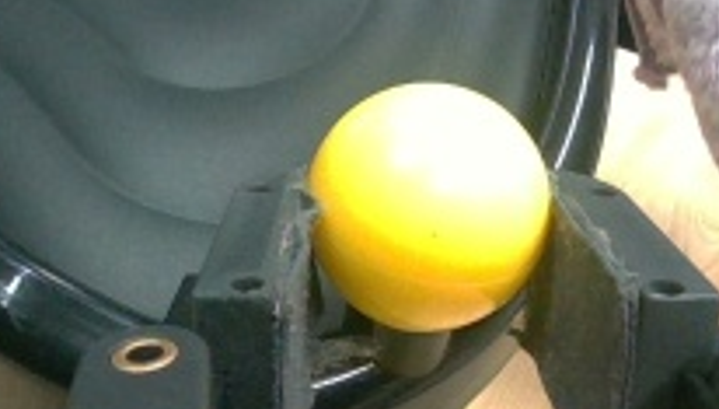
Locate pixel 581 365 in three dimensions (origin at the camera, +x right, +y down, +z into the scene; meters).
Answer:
(0.025, 0.018, 0.084)

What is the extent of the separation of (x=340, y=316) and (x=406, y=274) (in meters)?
0.017

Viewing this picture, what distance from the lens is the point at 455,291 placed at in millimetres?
89

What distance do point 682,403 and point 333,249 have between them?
1.65 inches

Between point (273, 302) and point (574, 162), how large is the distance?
87 millimetres

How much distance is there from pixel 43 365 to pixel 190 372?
0.095ft

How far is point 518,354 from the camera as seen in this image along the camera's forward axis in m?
0.269

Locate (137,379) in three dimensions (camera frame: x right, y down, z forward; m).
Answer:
(-0.020, 0.016, 0.067)

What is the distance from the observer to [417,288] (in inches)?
3.50

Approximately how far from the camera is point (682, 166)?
0.407 m

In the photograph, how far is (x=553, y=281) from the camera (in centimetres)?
9.3

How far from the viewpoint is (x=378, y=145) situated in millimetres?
92

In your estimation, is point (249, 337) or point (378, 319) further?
point (378, 319)

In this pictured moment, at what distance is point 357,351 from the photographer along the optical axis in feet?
0.318

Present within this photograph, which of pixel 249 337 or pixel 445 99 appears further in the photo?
pixel 445 99

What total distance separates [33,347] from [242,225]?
2.8 centimetres

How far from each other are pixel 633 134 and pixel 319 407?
380mm

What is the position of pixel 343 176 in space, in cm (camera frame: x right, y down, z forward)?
(-0.2, -0.3, 9.2)

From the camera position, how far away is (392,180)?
0.291 feet

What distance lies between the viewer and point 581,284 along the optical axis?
8.5cm
